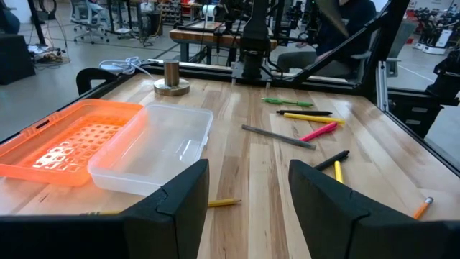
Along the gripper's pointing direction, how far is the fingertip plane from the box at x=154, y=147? About 267 mm.
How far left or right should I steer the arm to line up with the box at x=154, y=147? 142 mm left.
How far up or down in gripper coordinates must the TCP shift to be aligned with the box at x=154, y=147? 104 mm down.
